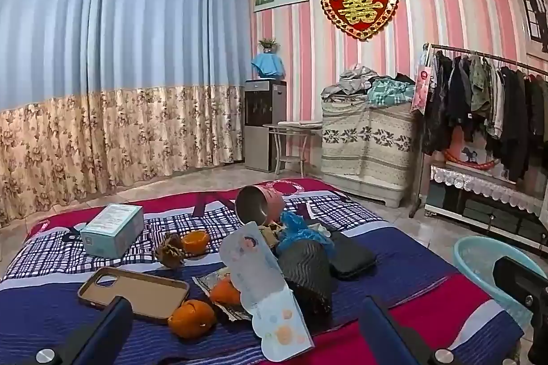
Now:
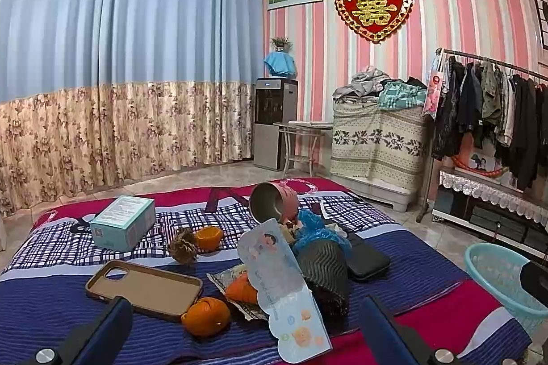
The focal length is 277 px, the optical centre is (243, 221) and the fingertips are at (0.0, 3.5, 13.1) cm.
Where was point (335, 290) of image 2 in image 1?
[316, 289]
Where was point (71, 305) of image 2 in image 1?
[65, 312]
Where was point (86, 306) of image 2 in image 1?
[79, 312]
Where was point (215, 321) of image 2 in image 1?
[200, 322]
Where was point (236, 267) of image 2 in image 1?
[221, 270]
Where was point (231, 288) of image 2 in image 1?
[215, 290]
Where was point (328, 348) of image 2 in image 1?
[309, 346]
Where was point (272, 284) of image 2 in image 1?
[254, 285]
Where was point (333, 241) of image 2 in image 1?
[315, 241]
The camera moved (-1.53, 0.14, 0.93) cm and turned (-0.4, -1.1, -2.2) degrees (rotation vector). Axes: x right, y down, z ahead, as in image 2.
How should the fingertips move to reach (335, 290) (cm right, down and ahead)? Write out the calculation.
In image 1: (316, 289)
Lens distortion: too large to triangulate
Estimated depth ≈ 26.7 cm
Right of the camera ≈ 9.4 cm
Down from the camera ≈ 7.1 cm
Offset = (right, down, depth) - fingertips = (9.4, 7.1, 26.7) - (0.0, 3.5, 13.1) = (9.4, 3.6, 13.6) cm
Between the fingers? no
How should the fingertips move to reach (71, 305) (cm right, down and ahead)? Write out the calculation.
In image 1: (65, 312)
Lens distortion: too large to triangulate
Estimated depth ≈ 27.8 cm
Right of the camera ≈ -21.0 cm
Down from the camera ≈ 10.3 cm
Offset = (right, down, depth) - fingertips = (-21.0, 10.3, 27.8) - (0.0, 3.5, 13.1) = (-21.0, 6.8, 14.7) cm
Between the fingers? no
